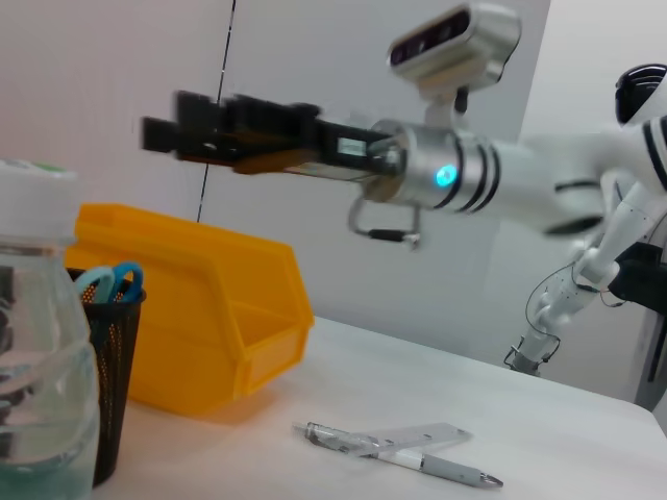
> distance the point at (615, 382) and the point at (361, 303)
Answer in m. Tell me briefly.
About 1.76 m.
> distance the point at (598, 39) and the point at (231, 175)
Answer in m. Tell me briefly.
About 1.91 m.
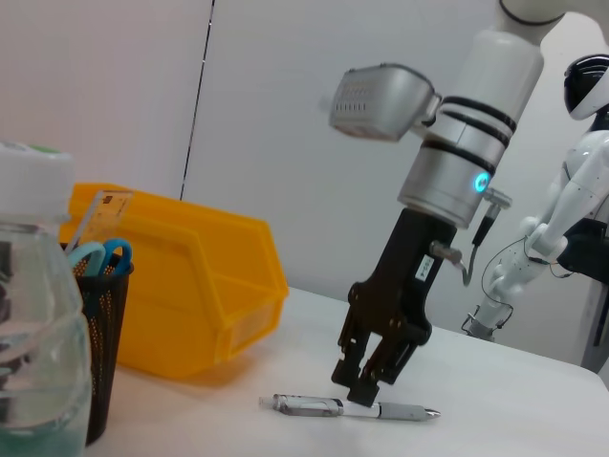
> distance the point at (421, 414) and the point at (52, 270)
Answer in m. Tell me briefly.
About 0.38 m.
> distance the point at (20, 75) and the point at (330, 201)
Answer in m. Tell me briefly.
About 0.43 m.
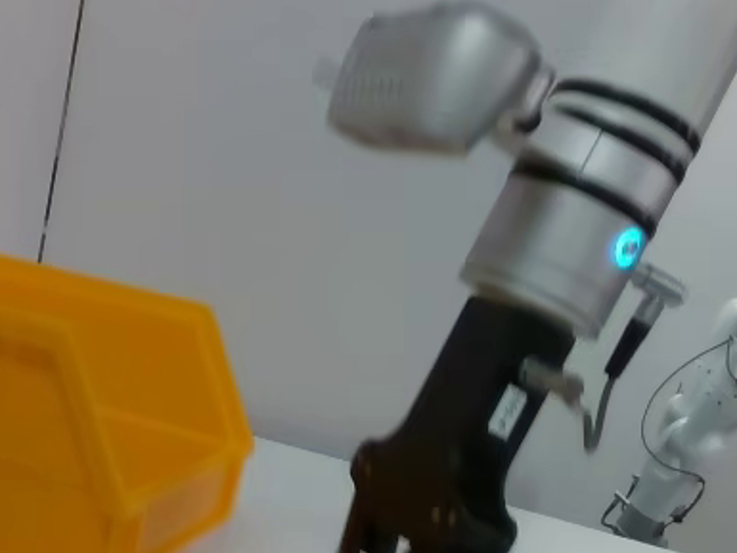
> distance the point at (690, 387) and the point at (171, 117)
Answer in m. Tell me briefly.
About 1.44 m.
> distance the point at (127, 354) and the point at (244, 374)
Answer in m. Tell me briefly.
About 0.31 m.
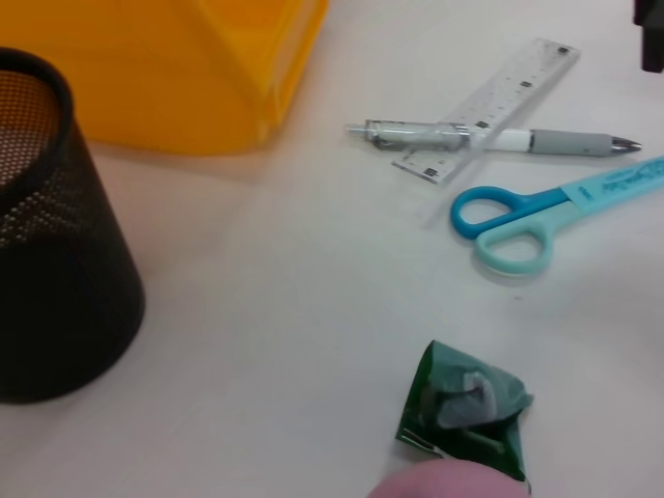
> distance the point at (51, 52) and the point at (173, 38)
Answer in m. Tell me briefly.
About 0.07 m.
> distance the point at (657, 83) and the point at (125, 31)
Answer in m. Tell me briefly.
About 0.29 m.
